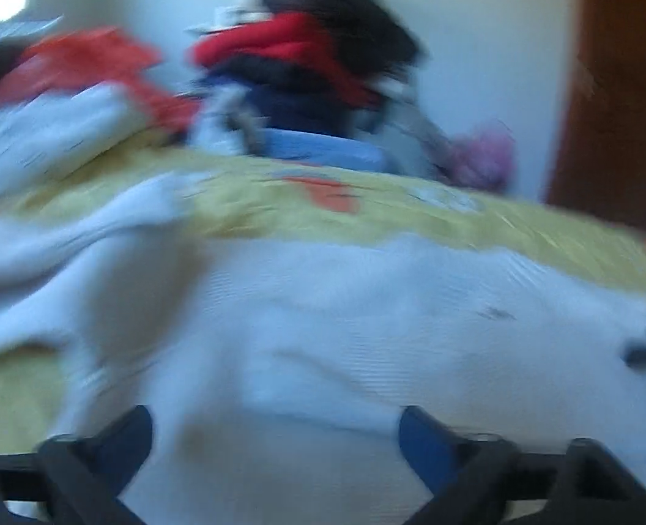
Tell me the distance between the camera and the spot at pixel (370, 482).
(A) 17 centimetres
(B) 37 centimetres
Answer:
A
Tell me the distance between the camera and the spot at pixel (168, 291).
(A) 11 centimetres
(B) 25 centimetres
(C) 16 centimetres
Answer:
B
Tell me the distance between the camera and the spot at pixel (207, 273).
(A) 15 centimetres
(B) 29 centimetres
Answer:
B
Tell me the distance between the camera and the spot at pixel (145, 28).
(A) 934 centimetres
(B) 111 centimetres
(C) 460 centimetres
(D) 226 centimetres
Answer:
D
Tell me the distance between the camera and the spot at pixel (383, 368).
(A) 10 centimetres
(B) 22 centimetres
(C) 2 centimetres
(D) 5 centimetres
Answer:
B
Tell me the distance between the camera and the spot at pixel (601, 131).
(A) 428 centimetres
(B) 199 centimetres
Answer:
B
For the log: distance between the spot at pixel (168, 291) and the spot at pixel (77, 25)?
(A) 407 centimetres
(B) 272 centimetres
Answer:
B
